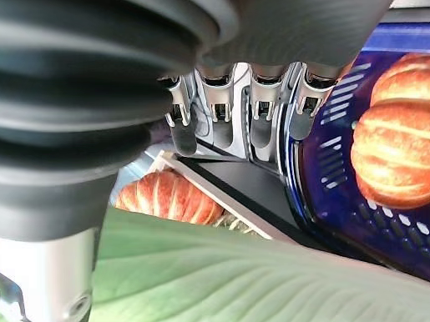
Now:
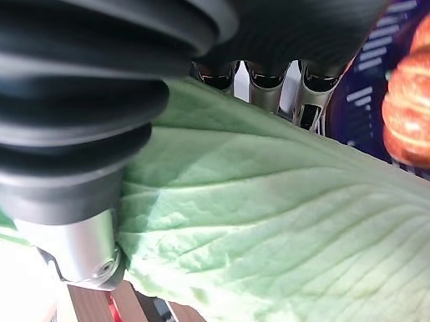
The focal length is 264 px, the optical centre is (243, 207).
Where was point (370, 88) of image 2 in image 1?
[339, 138]
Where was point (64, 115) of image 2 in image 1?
on the gripper
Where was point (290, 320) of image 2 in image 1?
out of view
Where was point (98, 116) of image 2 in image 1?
on the gripper
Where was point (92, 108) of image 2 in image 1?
on the gripper
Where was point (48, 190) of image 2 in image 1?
on the gripper
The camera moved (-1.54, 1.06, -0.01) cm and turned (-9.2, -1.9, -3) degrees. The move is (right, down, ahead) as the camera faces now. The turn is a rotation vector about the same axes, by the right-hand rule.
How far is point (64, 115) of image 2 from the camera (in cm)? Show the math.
In image 1: it moves with the camera, so can't triangulate
Depth ≈ 4.5 cm
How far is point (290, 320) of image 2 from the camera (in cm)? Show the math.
In image 1: out of view, so can't triangulate
Depth ≈ 9.8 cm
